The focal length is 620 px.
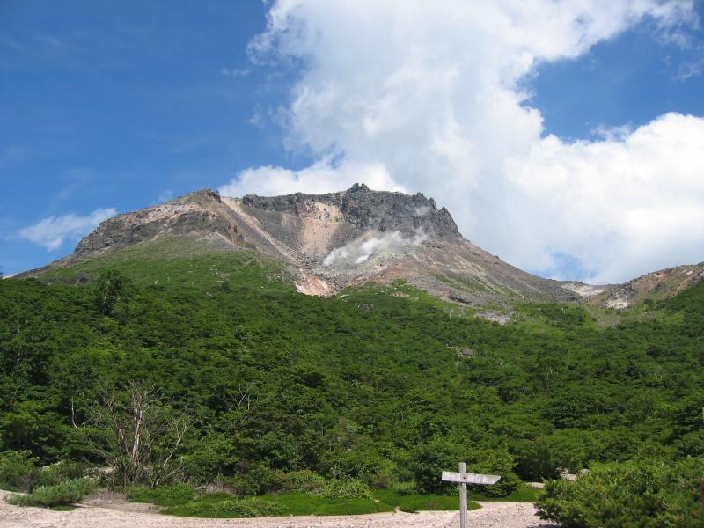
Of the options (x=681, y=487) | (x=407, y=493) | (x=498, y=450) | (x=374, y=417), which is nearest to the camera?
(x=681, y=487)

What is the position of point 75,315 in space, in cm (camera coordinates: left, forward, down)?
(3463, 7738, 644)

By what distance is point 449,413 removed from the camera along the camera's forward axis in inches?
2714

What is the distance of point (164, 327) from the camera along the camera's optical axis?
7912 centimetres

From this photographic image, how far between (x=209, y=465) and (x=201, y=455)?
3.38 ft

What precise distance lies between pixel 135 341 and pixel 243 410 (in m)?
21.3

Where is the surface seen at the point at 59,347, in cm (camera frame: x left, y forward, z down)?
(2982, 6303, 848)

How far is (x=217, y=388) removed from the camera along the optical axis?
61781mm

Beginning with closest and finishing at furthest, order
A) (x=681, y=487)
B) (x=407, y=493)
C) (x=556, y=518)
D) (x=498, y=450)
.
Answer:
(x=681, y=487) < (x=556, y=518) < (x=407, y=493) < (x=498, y=450)

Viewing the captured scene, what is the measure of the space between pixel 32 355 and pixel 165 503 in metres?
28.5

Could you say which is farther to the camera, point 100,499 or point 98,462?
point 98,462

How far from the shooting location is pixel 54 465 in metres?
41.3

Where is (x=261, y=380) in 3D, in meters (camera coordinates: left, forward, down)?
(9.97, 68.38, 12.89)

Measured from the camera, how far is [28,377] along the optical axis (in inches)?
2159

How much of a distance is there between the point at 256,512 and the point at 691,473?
21580 millimetres

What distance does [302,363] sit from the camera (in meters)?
78.6

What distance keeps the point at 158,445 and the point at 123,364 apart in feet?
59.5

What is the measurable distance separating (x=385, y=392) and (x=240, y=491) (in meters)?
38.9

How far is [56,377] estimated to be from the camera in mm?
54062

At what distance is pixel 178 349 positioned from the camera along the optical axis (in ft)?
236

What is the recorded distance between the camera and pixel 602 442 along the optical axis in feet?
181

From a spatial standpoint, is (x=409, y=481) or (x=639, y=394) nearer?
(x=409, y=481)
